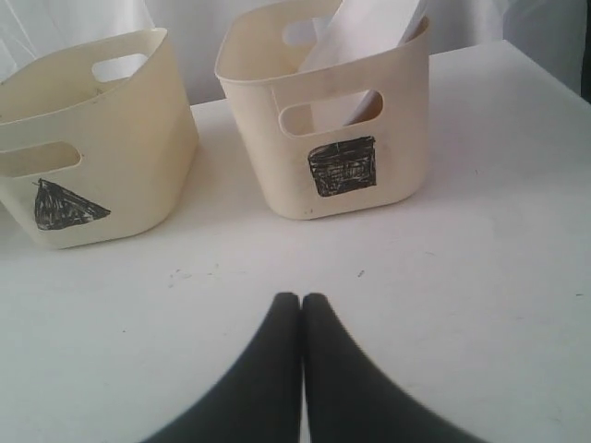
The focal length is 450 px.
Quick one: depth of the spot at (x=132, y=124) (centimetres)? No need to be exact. 42 cm.
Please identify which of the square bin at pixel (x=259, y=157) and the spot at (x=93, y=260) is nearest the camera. The square bin at pixel (x=259, y=157).
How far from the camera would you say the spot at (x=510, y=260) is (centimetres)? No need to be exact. 35 cm.
